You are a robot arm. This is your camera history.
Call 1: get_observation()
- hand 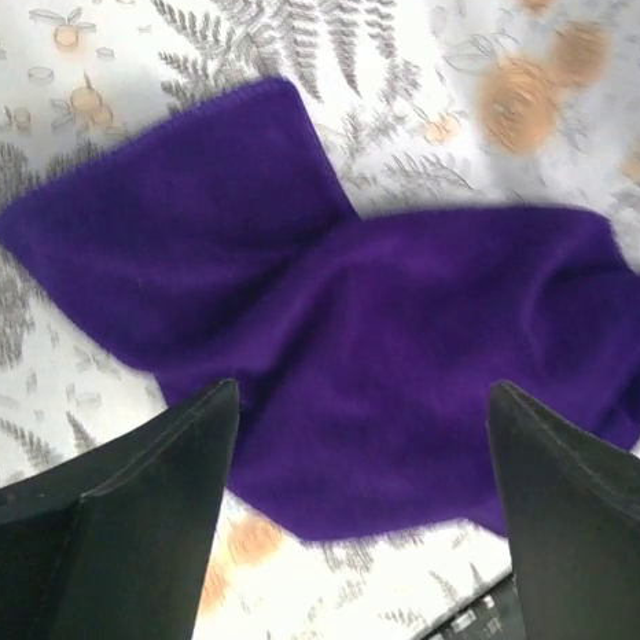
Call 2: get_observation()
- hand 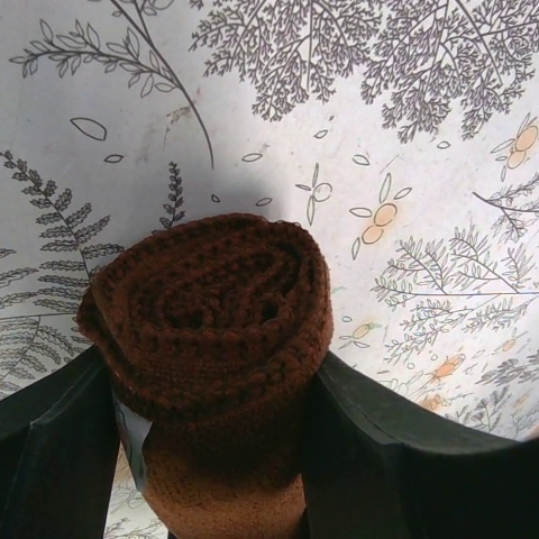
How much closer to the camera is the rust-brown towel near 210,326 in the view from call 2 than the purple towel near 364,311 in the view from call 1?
14.7 cm
